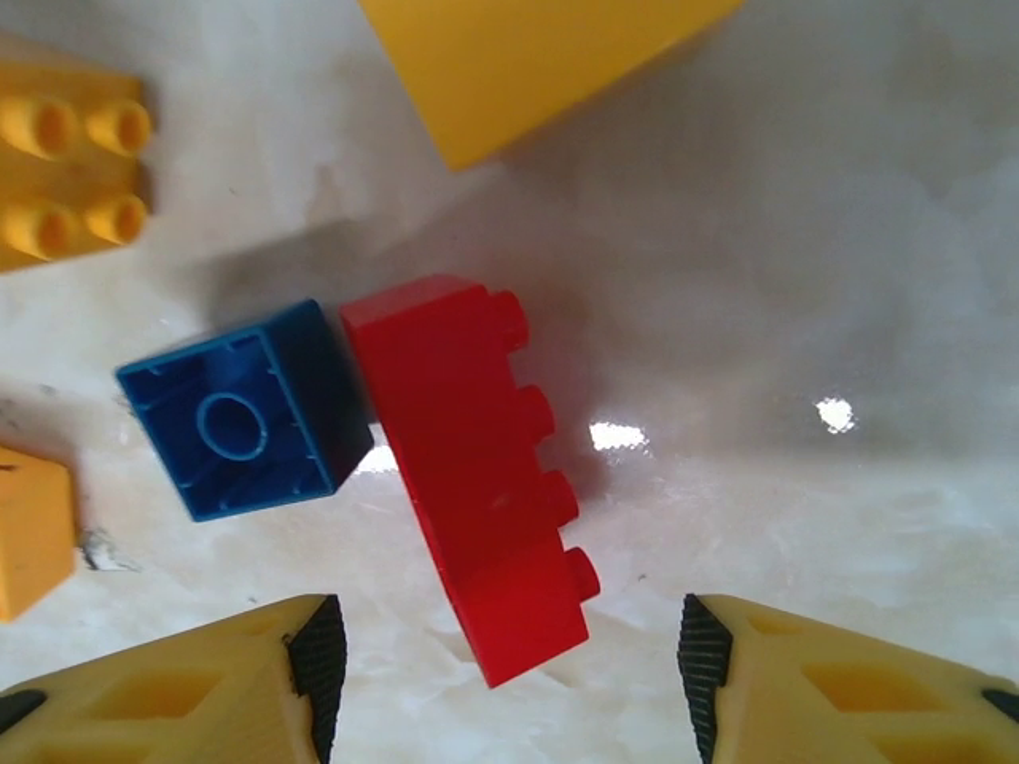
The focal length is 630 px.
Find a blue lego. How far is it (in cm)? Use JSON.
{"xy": [252, 414], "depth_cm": 11.6}
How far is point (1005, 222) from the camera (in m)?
0.096
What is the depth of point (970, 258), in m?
0.099
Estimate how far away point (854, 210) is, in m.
0.099
